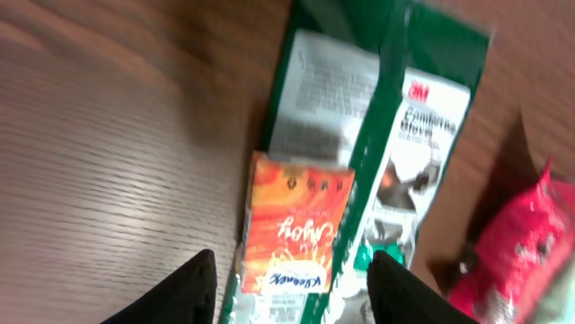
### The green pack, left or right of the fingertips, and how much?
right 5.4 centimetres

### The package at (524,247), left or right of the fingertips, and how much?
right 16.1 centimetres

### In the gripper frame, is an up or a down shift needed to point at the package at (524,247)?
down

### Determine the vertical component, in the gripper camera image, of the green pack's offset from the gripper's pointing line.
up 5.1 centimetres

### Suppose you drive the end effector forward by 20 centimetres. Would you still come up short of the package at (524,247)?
no

